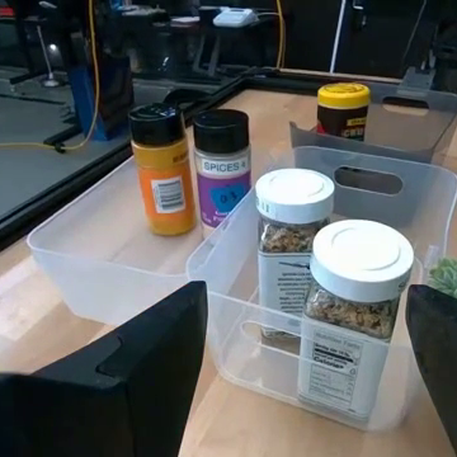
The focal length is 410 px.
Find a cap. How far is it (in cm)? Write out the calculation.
Pixel: (362, 259)
Edges: (313, 253), (411, 268)
Size in pixels = √((411 - 313)² + (268 - 253)²) = 99 px
Physical size ≈ 4.2 cm
Depth = focal length × physical size / size in pixels = 410 × 4.2 / 99 = 17.4 cm
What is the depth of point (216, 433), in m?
0.229
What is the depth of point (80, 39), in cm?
240.1
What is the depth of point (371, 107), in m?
0.533
